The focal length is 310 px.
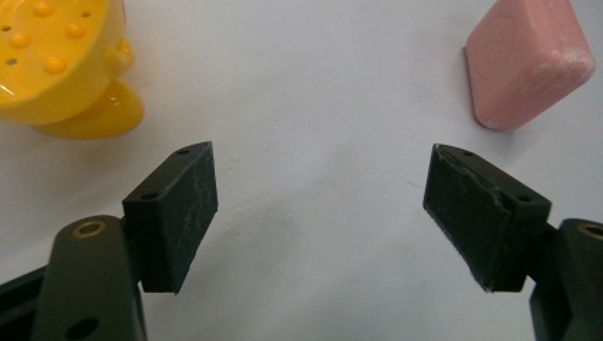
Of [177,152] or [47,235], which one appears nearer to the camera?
[177,152]

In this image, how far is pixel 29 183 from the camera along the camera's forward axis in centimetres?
13.0

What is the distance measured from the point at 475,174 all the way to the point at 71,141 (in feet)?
0.539

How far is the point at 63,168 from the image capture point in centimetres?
13.5

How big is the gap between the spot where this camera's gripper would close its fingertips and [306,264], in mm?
51

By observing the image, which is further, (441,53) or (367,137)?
(441,53)

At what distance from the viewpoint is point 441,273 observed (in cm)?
14.0

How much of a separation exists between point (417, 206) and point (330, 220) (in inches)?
1.80

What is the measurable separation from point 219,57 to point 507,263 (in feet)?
0.546

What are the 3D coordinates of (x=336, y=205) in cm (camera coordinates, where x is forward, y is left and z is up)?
(14.7, -1.6, -1.6)

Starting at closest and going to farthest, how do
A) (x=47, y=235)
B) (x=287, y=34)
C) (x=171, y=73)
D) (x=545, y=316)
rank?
(x=545, y=316) → (x=47, y=235) → (x=171, y=73) → (x=287, y=34)

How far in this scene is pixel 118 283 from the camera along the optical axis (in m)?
0.056

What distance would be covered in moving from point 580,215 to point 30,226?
265mm

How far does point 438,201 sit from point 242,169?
0.088 meters

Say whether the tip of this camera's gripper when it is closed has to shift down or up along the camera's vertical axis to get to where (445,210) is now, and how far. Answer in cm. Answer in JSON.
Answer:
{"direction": "down", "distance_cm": 1.7}

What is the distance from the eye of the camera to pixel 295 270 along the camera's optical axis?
130mm

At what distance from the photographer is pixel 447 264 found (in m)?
0.142

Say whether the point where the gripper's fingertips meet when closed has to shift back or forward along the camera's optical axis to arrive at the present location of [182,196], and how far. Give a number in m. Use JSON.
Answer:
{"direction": "back", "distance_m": 0.025}

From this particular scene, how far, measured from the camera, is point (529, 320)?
0.447 feet

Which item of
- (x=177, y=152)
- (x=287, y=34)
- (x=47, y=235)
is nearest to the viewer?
(x=177, y=152)

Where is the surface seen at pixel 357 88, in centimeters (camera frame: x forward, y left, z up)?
(18.3, -3.3, 4.9)

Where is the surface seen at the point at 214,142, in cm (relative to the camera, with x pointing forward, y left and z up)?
(15.2, 4.3, 1.4)

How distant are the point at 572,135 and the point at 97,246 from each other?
25.4cm

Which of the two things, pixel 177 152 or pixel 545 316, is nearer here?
pixel 545 316

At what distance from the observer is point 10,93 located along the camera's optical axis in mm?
121

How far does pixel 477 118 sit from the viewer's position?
0.600 ft

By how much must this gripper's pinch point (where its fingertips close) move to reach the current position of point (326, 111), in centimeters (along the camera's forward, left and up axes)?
(6.4, -0.9, 2.8)
